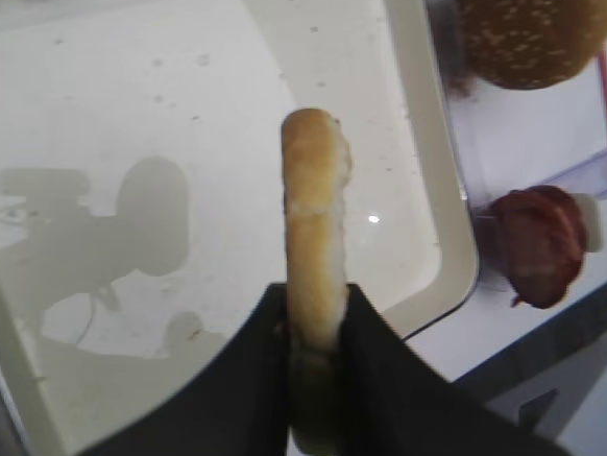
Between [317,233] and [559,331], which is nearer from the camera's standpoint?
[317,233]

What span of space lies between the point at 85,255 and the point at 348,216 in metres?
0.143

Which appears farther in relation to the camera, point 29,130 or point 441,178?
point 441,178

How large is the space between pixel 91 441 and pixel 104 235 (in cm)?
9.8

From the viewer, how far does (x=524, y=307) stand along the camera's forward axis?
37.1cm

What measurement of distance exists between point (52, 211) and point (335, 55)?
168 mm

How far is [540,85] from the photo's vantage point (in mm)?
273

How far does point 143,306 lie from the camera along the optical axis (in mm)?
256

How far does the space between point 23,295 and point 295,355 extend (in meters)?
0.182

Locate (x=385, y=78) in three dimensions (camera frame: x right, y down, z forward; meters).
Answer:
(0.049, -0.090, 0.303)

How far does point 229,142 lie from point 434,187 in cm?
13.3

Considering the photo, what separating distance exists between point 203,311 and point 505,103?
9.53 inches

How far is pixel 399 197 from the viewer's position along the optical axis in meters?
0.316

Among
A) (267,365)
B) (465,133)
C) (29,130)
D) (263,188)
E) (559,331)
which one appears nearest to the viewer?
(267,365)

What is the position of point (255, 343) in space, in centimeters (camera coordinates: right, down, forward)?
(-0.8, 2.0, 8.9)

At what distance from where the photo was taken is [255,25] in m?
0.266

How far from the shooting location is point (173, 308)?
0.262 m

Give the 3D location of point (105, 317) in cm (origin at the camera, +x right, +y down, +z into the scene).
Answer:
(-9.4, 4.3, 24.9)

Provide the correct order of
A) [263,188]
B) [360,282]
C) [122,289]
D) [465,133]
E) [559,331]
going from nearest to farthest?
[122,289]
[263,188]
[360,282]
[465,133]
[559,331]

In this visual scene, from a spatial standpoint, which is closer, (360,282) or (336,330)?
(336,330)

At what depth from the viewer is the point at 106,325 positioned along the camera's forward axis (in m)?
0.249

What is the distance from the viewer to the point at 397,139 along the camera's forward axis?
31.1 cm

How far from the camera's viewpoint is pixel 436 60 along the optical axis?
0.291 metres
